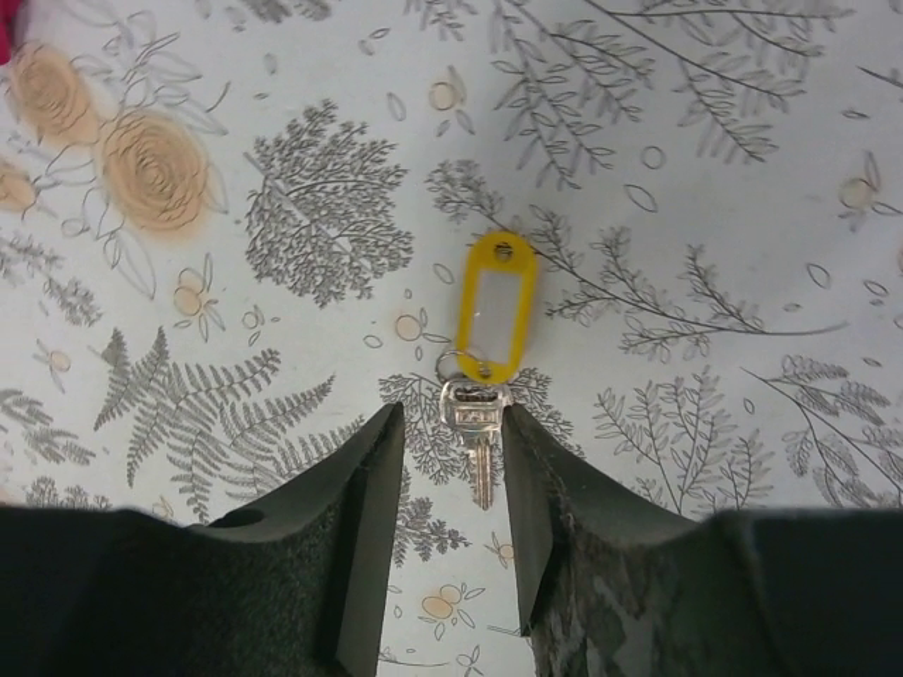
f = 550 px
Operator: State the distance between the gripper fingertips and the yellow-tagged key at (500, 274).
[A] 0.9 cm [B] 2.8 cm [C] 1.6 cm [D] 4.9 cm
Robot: [D]
